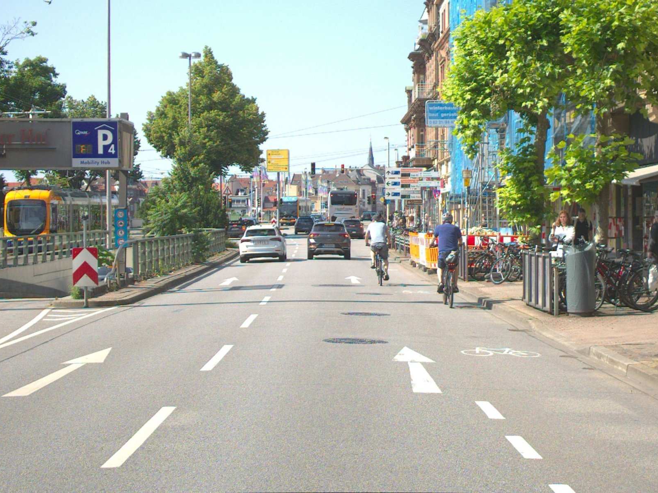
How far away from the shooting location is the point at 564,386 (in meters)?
13.8

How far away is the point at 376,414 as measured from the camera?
11.4 metres

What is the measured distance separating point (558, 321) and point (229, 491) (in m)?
13.8

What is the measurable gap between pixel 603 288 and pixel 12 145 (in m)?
16.2

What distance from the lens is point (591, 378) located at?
14.7 meters

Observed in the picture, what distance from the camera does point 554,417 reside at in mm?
11539

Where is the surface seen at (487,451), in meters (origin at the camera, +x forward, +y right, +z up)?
(9.79, 1.10, -1.42)

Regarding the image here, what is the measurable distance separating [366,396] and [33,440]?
3469mm

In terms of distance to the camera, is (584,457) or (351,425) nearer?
(584,457)

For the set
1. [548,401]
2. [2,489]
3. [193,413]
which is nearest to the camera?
[2,489]

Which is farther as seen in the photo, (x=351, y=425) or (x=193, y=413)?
(x=193, y=413)

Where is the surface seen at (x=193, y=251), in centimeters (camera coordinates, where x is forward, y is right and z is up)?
(4600, -444, -17)

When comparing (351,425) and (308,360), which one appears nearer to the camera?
(351,425)

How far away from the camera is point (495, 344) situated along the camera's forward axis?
1869 centimetres

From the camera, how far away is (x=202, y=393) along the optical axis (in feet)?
42.4

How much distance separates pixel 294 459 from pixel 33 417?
10.5 ft

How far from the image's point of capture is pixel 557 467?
9164 mm

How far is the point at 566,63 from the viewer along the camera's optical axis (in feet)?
88.4

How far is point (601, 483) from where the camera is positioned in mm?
8596

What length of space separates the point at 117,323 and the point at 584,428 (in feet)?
40.5

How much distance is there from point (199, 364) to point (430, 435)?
5.61 metres

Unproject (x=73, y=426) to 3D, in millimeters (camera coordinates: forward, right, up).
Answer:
(11049, -1999, -1402)

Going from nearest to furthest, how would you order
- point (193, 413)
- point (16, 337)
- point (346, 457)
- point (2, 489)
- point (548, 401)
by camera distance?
point (2, 489) → point (346, 457) → point (193, 413) → point (548, 401) → point (16, 337)
